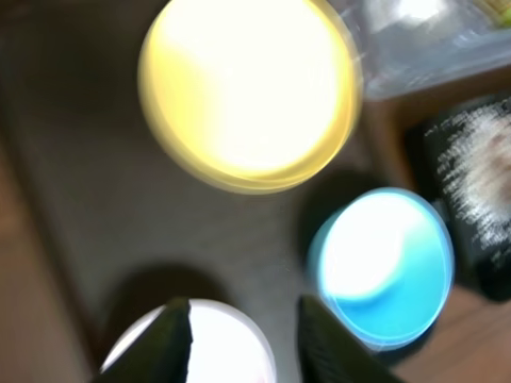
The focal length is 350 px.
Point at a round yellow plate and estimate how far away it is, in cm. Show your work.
Pixel: (251, 75)
Opposite edges: (141, 96), (360, 96)
Span in pixels = 360 − 141 = 219 px
Physical span ≈ 19.3 cm
Distance = focal length × physical span / span in pixels = 350 × 19.3 / 219 = 30.8 cm
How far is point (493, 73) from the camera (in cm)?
37.8
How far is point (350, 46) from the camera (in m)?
0.32
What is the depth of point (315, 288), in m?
0.30
